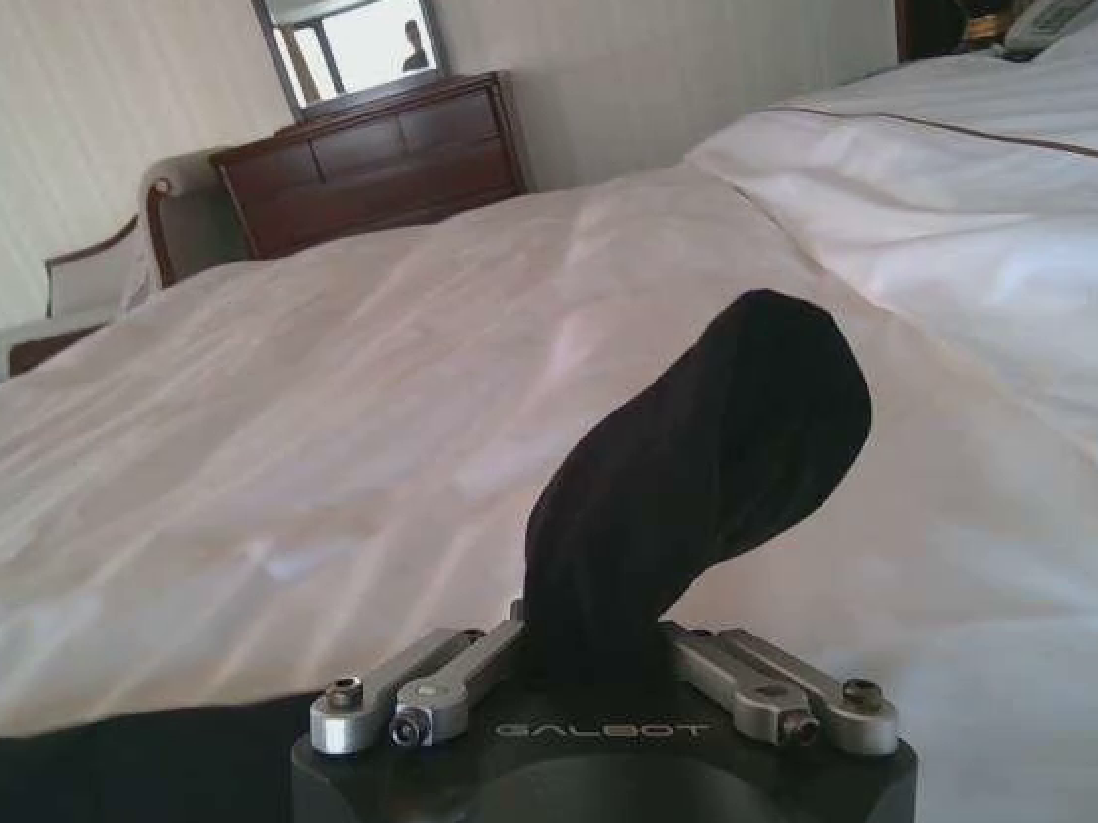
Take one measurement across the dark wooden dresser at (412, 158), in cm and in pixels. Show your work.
Actual span ≈ 115.9 cm
Endpoints: (237, 214), (516, 126)
Apparent span = √((516 − 237)² + (214 − 126)²) = 293 px
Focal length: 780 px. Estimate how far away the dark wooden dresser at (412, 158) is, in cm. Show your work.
Depth = focal length × actual span ÷ apparent span = 780 × 115.9 ÷ 293 = 308.5 cm
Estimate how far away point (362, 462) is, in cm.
55.4
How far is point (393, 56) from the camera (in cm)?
321.6
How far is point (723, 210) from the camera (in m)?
0.93
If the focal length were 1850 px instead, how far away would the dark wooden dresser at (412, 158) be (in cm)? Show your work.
Depth = focal length × actual span ÷ apparent span = 1850 × 115.9 ÷ 293 = 731.8 cm
